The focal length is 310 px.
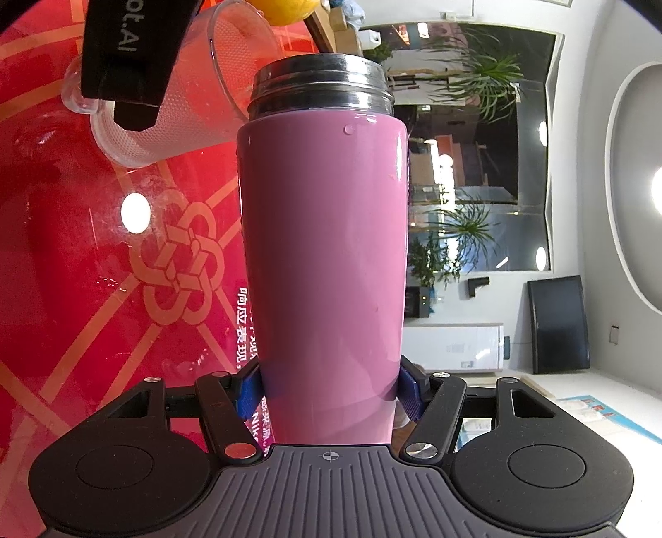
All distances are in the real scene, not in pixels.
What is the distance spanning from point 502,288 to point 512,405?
3.488m

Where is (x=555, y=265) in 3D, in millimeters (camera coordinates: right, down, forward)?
(2550, -241, 2861)

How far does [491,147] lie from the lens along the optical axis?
9.002ft

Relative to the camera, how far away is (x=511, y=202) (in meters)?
2.959

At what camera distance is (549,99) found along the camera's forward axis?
2.190 m

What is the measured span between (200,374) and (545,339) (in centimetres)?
352.3

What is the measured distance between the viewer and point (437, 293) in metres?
3.163

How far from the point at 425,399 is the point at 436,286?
10.695ft

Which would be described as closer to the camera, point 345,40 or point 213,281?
point 213,281

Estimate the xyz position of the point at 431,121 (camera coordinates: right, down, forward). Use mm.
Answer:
(1037, -1738, 2789)

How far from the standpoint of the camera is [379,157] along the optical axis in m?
0.064

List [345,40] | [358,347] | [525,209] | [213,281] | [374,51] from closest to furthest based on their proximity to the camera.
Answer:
[358,347] → [213,281] → [345,40] → [374,51] → [525,209]

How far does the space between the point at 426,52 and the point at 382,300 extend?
2.883 metres

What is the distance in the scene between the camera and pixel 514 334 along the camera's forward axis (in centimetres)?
297.0

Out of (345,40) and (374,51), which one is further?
(374,51)

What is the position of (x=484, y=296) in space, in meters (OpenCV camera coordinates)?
(1.653, 0.104, 3.075)

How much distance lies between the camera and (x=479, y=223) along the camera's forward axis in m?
3.099

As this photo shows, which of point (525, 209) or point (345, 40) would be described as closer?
point (345, 40)

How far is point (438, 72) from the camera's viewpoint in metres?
2.043

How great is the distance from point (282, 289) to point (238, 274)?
18.5cm

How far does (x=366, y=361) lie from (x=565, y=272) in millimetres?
3848

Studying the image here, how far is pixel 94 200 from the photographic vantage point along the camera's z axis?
0.372ft

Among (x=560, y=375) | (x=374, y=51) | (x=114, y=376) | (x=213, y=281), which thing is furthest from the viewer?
(x=560, y=375)
